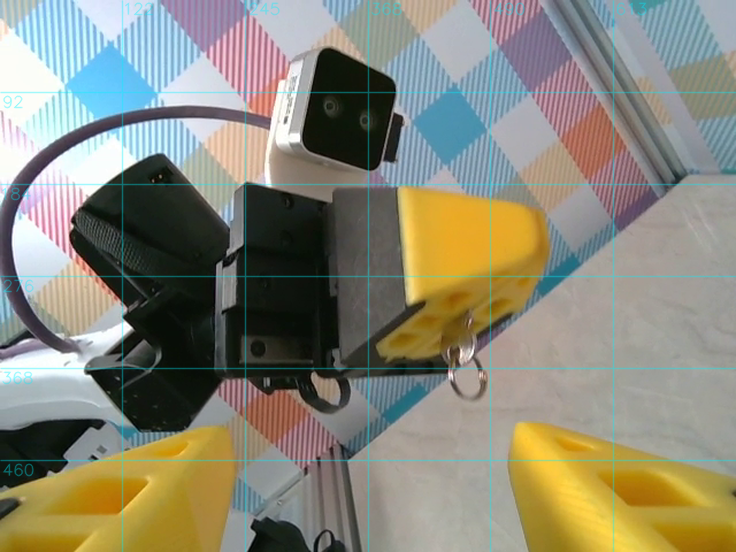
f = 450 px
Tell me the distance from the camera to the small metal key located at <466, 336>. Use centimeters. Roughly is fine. That's 14 cm.
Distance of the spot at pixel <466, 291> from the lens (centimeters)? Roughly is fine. Somewhere near 13 cm.
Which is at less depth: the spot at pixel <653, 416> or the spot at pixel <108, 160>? The spot at pixel <653, 416>.
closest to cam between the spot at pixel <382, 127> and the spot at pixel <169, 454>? Closer: the spot at pixel <169, 454>
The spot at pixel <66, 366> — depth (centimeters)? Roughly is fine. 30 cm or so.
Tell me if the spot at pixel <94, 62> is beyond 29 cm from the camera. yes
